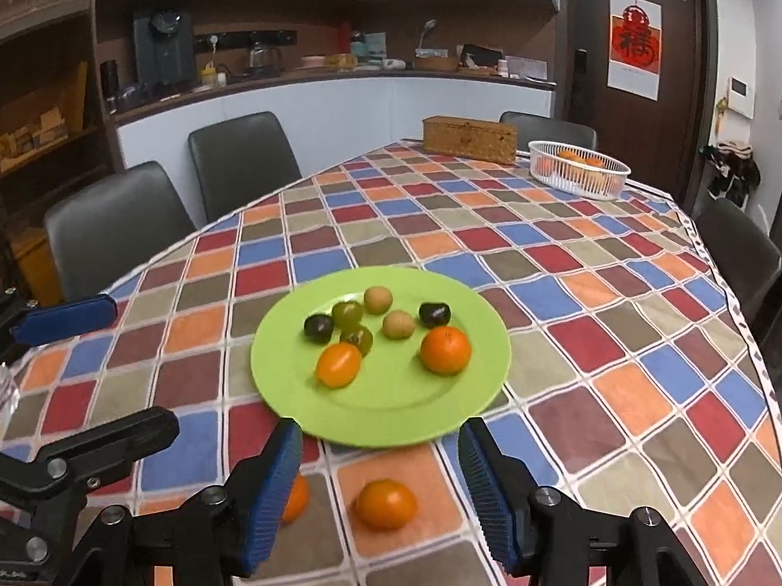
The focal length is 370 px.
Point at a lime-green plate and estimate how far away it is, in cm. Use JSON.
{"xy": [396, 404], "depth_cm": 26.9}
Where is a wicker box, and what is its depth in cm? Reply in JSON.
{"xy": [481, 140], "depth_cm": 83.4}
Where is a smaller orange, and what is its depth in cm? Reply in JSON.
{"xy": [301, 503], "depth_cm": 19.4}
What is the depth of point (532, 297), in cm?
38.0
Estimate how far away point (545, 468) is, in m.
0.224
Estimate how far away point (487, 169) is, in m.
0.795
